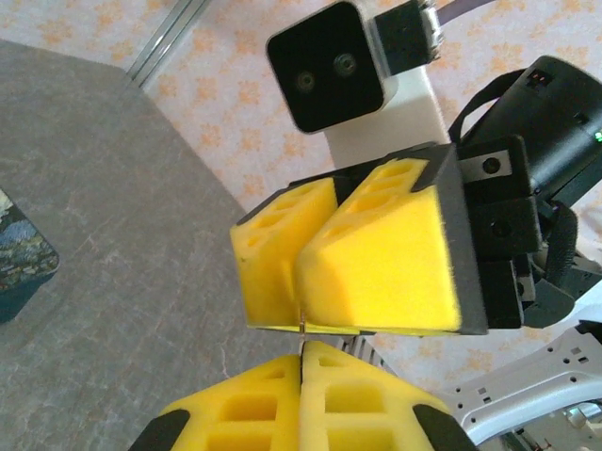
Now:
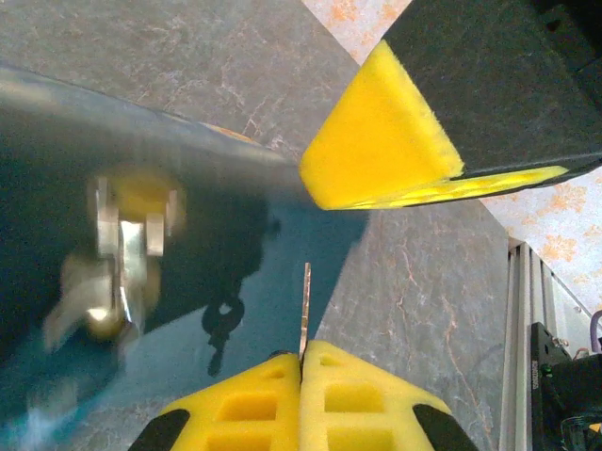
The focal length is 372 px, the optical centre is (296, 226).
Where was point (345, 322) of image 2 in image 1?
[141, 415]
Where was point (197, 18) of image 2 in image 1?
[57, 149]
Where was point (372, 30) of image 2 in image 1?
[233, 156]
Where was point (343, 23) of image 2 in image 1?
[210, 147]
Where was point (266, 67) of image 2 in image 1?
[118, 190]
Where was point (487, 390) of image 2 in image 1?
out of view
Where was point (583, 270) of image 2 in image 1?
[403, 356]
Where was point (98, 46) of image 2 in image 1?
out of view
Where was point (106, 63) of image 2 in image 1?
out of view
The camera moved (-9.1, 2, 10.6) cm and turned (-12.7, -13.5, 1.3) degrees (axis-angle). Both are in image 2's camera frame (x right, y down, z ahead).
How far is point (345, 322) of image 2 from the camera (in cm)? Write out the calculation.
In image 1: (141, 415)
Lens distortion: small
With the camera's turn undone = (141, 415) rotated by (12.7, 13.5, -1.3) degrees = (247, 314)
Parallax in x = 247 - 345 = -98 px
Pixels from centre = 247 - 296 = -49 px
Depth = (focal length * move right - pixels from centre * move ahead) / parallax = (372 * (-9.1) - (-49) * 10.6) / (-98) = (-3385.2 - (-519.4)) / (-98) = -2865.8 / (-98) = 29.2 cm
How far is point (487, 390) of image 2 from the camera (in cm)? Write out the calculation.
In image 1: out of view, so can't triangulate
Depth ≈ 35.1 cm
